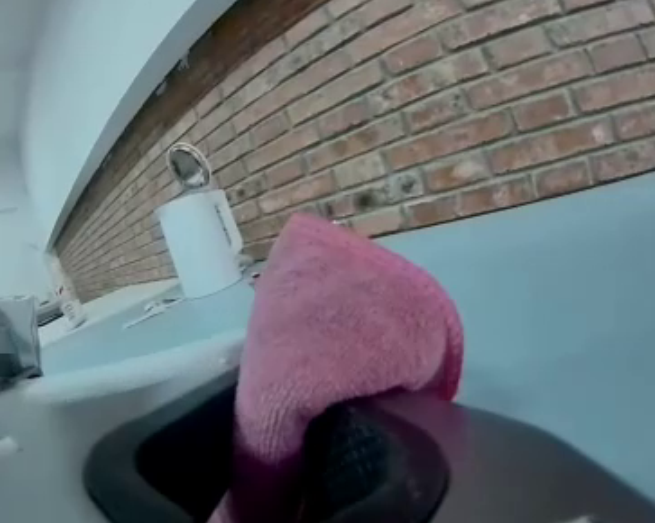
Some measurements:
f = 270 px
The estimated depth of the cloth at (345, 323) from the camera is 9cm.
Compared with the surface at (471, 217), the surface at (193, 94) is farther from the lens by 18cm.
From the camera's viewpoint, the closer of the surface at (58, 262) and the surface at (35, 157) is the surface at (35, 157).
